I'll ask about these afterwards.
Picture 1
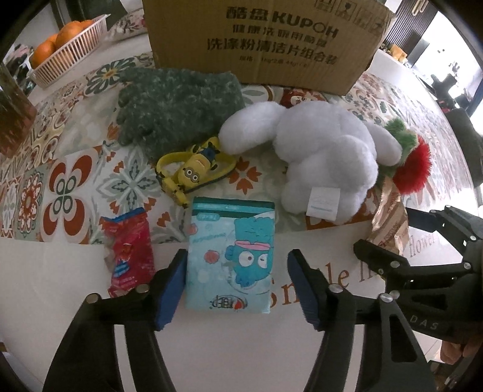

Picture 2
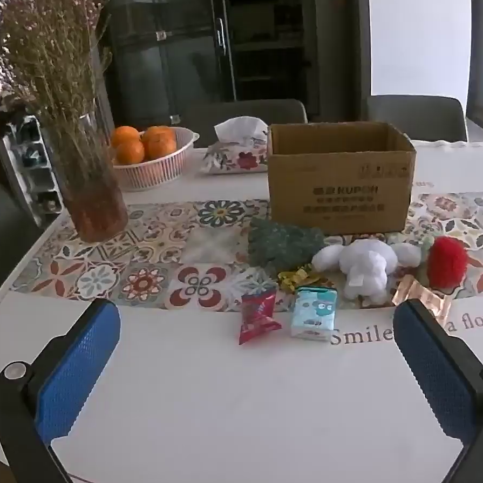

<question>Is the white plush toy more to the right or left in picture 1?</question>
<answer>right</answer>
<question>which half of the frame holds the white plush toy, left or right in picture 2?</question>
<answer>right</answer>
